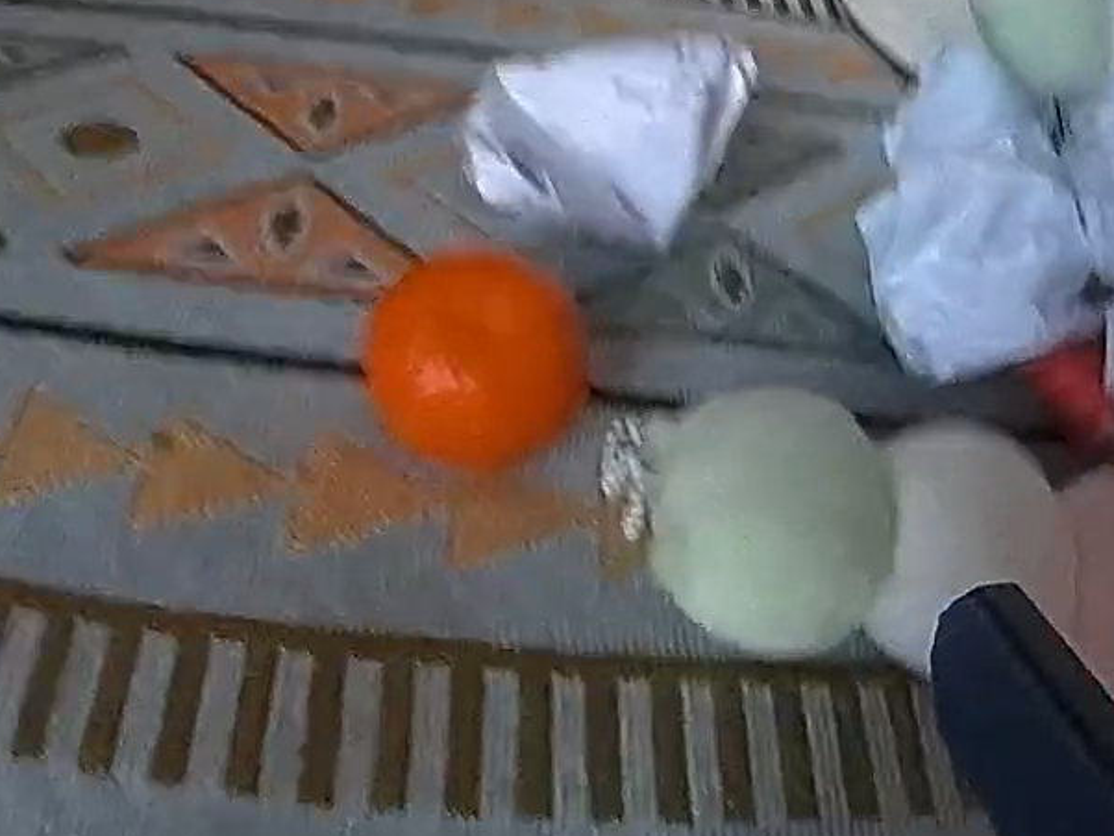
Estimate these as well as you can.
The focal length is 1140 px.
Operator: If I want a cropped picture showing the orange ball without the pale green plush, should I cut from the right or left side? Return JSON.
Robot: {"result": "right"}
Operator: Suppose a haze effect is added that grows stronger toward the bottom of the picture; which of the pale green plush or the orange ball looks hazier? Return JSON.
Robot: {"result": "the pale green plush"}
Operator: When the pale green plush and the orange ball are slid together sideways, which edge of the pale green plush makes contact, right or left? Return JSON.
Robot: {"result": "left"}
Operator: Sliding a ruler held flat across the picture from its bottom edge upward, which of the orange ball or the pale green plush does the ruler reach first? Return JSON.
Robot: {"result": "the pale green plush"}
